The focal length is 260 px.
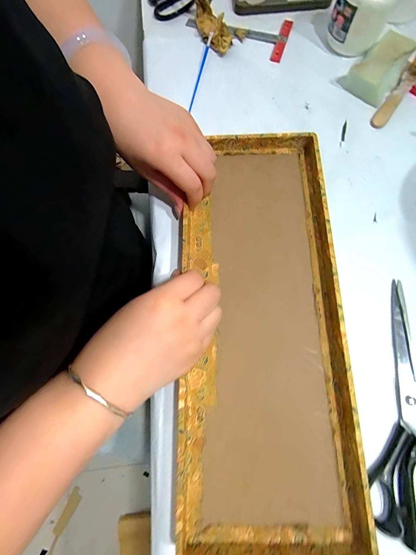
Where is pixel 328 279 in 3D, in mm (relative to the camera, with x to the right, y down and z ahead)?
(138, 1, 289)

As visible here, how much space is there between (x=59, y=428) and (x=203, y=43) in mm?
531

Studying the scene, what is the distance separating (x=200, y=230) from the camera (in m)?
0.32

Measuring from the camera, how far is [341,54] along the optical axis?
1.202ft

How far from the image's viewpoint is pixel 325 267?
0.29m

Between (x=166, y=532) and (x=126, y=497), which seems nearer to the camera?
(x=166, y=532)

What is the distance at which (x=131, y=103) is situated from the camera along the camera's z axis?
0.813 feet

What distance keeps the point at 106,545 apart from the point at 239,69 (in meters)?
1.32

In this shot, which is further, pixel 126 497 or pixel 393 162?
pixel 126 497

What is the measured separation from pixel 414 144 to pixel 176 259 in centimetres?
36.0

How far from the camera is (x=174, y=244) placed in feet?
1.07

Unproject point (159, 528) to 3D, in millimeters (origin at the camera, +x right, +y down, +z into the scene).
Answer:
(-47, 244, 273)

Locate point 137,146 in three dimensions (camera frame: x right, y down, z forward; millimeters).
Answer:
(-71, -132, 252)

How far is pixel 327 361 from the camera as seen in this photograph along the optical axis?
0.924ft

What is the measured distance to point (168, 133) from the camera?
0.811ft

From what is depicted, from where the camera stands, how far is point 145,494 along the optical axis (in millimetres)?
909

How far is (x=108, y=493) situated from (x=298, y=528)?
3.021ft

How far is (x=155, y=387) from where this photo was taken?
0.734 feet

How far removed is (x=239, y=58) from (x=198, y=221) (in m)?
0.29

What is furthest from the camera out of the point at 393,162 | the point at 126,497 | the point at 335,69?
the point at 126,497

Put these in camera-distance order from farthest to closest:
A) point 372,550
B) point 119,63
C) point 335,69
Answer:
point 335,69 → point 119,63 → point 372,550

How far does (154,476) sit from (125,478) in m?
0.82

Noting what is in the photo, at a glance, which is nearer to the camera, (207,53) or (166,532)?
(166,532)
